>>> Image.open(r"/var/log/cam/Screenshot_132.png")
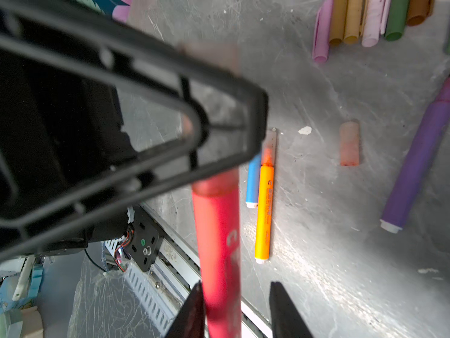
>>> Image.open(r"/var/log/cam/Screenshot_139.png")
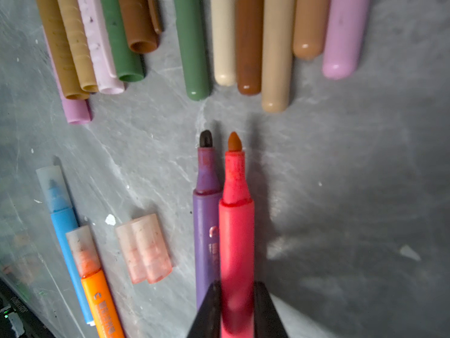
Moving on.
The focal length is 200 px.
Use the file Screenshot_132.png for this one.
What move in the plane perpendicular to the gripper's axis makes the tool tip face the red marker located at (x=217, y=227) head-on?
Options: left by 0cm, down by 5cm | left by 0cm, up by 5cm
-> left by 0cm, up by 5cm
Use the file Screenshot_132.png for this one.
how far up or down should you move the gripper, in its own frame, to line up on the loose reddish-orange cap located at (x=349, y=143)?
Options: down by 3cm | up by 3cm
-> up by 3cm
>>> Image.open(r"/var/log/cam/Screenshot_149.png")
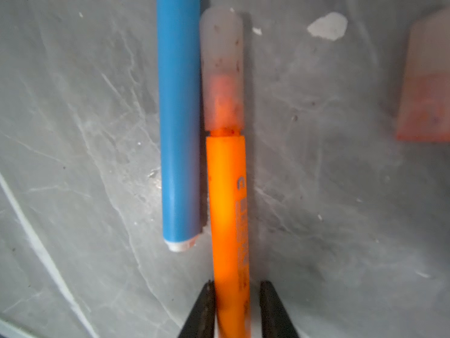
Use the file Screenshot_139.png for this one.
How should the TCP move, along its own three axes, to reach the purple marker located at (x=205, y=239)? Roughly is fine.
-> left by 1cm, up by 2cm, forward by 1cm
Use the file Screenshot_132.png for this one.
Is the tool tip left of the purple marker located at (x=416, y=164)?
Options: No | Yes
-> Yes
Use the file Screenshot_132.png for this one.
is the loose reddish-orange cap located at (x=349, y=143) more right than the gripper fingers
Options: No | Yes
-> Yes
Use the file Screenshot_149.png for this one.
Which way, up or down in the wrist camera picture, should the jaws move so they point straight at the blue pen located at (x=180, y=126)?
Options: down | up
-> up
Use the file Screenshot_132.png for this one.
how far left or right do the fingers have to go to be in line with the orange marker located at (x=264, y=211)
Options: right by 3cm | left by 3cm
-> right by 3cm
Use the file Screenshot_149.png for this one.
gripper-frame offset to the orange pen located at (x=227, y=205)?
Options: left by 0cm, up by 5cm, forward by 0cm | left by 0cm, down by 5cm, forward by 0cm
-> left by 0cm, up by 5cm, forward by 0cm
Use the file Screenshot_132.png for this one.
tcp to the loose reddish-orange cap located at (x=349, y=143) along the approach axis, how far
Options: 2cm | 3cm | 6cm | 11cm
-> 11cm
